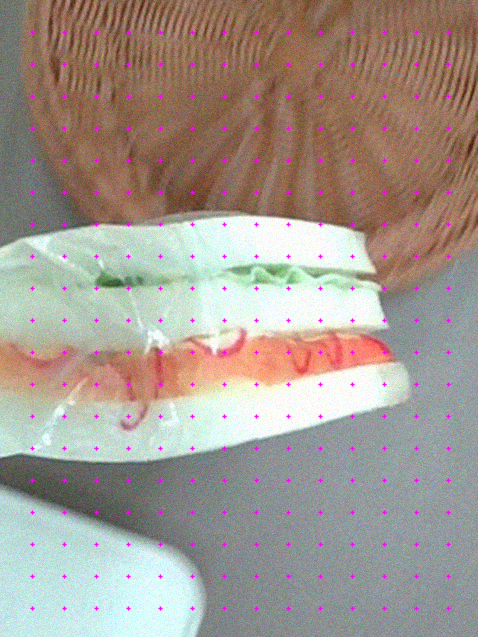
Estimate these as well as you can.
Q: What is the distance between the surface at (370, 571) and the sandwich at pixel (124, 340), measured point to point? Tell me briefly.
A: ~12.7 inches
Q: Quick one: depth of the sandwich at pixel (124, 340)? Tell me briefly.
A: Maybe 5.6 inches.
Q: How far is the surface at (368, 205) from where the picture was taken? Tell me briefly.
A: 16.8 inches from the camera.
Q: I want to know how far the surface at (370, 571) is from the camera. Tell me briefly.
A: The depth is 16.3 inches.
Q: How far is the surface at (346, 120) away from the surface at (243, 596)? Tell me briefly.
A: Looks like 11.0 inches.
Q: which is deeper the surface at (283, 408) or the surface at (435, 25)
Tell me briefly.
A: Looks like the surface at (435, 25).
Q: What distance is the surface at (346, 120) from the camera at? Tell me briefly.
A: Roughly 17.0 inches.
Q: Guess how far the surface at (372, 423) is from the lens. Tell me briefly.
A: It's roughly 16.7 inches from the lens.
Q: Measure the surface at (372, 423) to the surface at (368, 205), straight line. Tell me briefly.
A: Roughly 4.9 inches in a straight line.
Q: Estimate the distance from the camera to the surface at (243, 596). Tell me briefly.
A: The depth is 16.5 inches.
